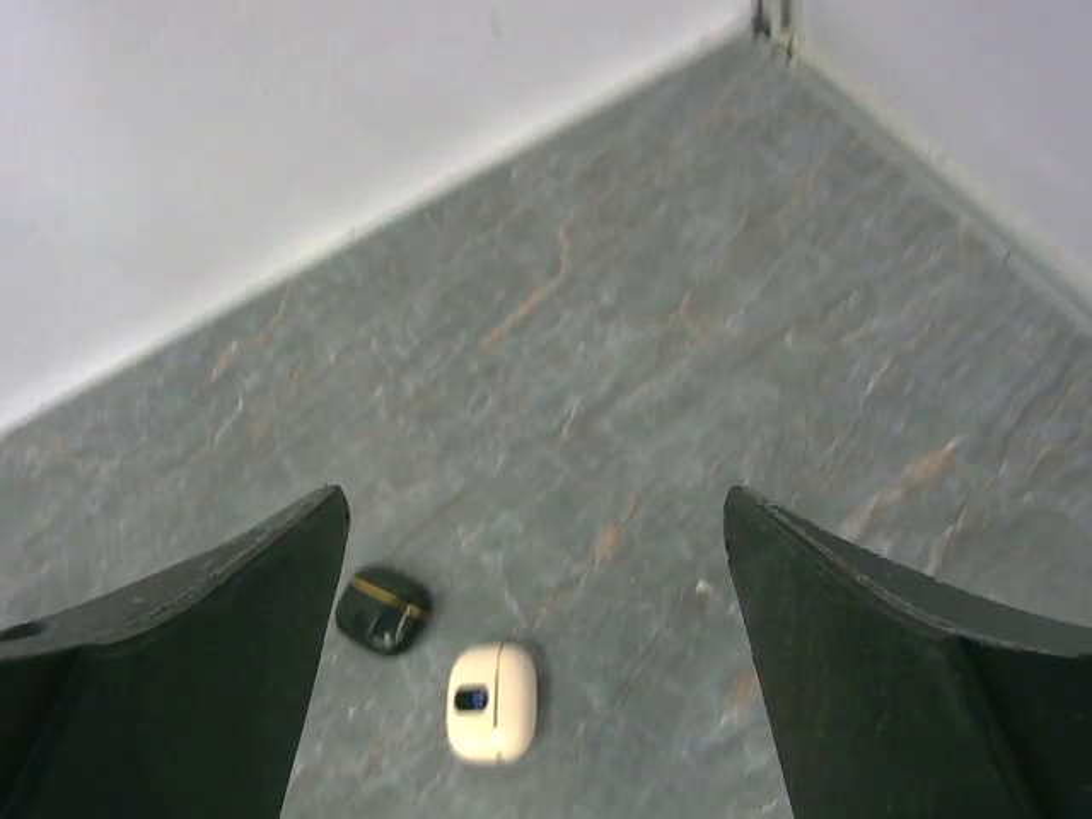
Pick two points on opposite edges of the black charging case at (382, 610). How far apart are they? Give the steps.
Physical size ≈ 4.3 cm
Edges: (364, 647), (401, 574)
Size in pixels = √((401 − 364)² + (647 − 574)²) = 82 px
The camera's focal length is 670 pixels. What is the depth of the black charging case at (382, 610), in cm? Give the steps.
Depth = focal length × physical size / size in pixels = 670 × 4.3 / 82 = 35.1 cm
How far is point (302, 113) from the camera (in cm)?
49.9
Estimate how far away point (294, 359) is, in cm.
51.3
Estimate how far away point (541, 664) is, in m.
0.343
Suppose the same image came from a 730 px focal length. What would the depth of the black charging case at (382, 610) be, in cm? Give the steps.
Depth = focal length × physical size / size in pixels = 730 × 4.3 / 82 = 38.3 cm
